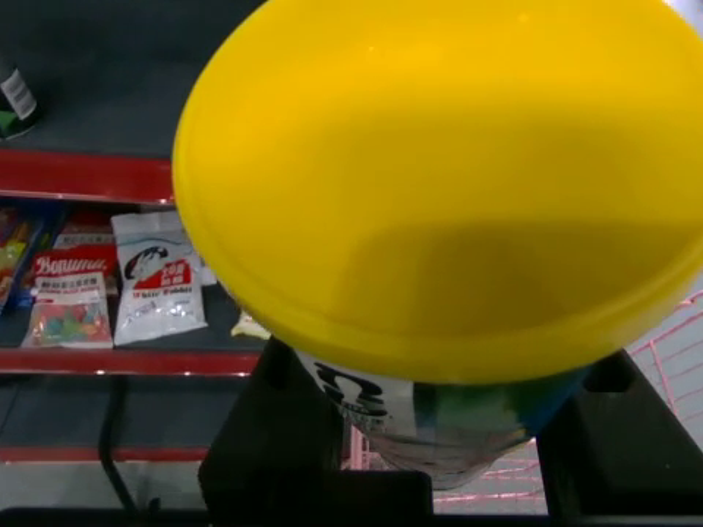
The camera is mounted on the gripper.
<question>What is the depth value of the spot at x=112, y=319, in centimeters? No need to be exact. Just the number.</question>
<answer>76</answer>
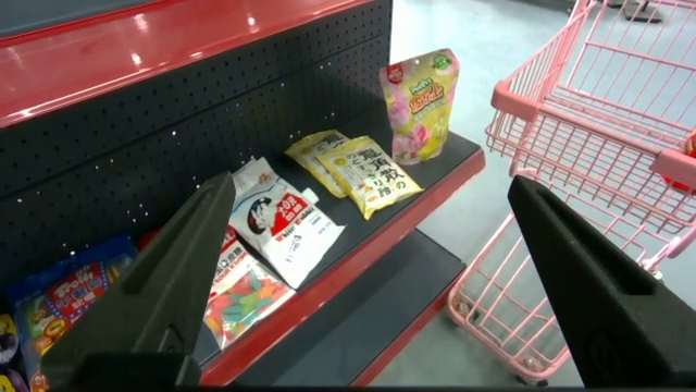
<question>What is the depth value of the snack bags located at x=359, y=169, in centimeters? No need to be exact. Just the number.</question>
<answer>65</answer>
